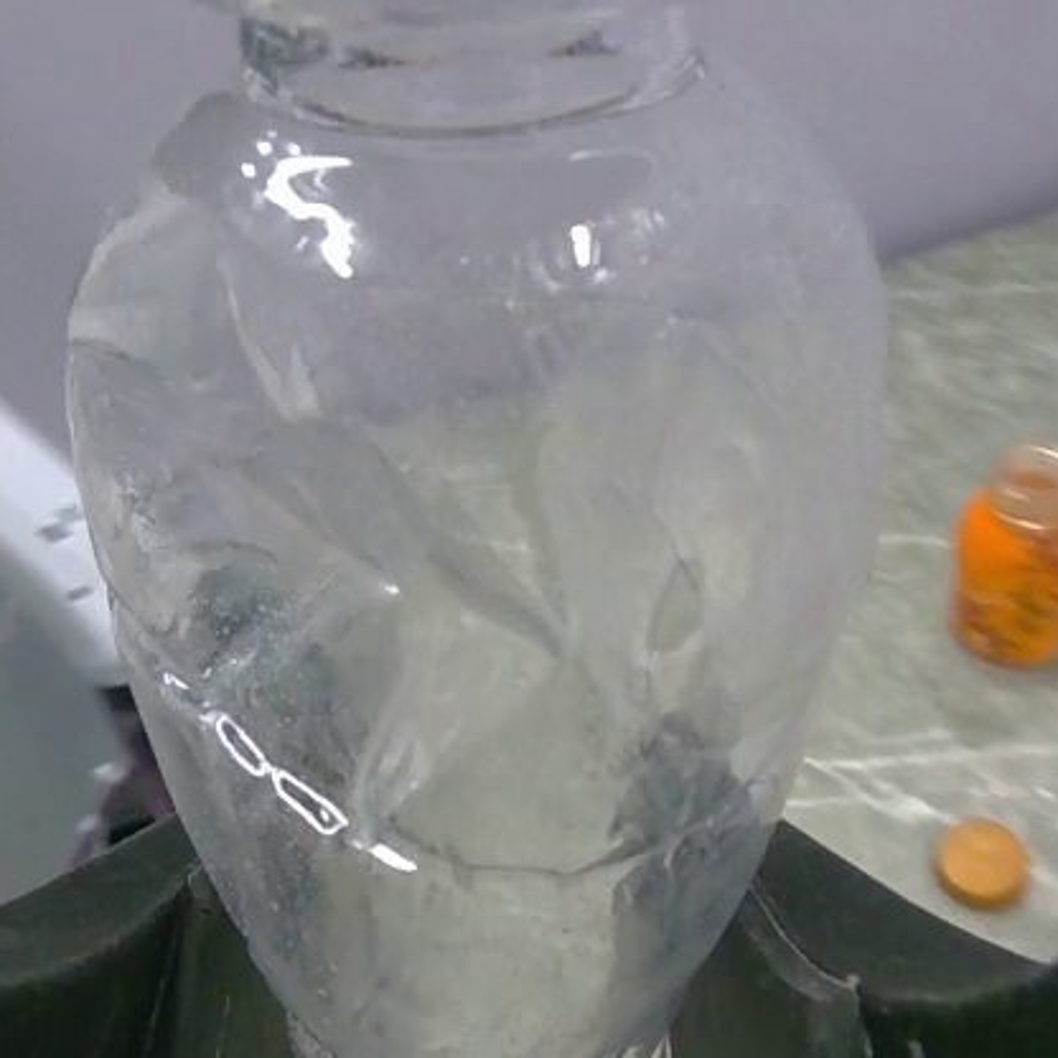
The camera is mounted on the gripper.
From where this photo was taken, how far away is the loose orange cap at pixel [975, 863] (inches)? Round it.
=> Around 20 inches
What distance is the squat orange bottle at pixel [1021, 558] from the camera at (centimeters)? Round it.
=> Around 51 centimeters
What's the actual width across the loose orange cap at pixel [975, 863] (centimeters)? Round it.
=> Around 4 centimeters
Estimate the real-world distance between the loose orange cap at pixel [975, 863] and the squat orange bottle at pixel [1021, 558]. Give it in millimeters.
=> Around 141 millimeters
